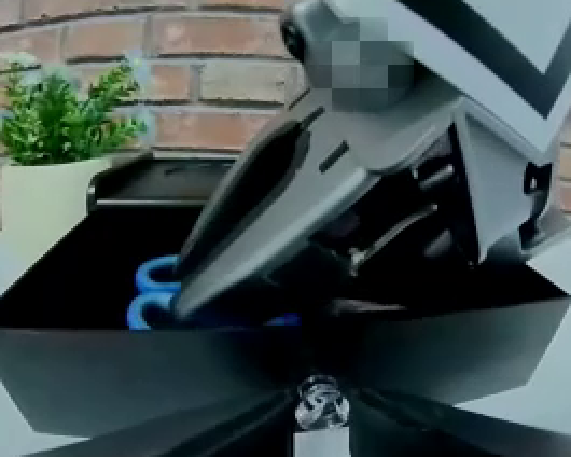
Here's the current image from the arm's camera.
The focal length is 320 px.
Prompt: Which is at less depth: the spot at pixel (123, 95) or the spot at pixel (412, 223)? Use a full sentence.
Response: Between the spot at pixel (123, 95) and the spot at pixel (412, 223), the lens is nearest to the spot at pixel (412, 223).

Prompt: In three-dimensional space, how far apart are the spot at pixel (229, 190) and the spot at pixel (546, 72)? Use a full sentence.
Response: The Euclidean distance from the spot at pixel (229, 190) to the spot at pixel (546, 72) measures 4.9 inches.

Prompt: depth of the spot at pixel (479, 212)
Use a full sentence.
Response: The spot at pixel (479, 212) is at a depth of 3.5 inches.

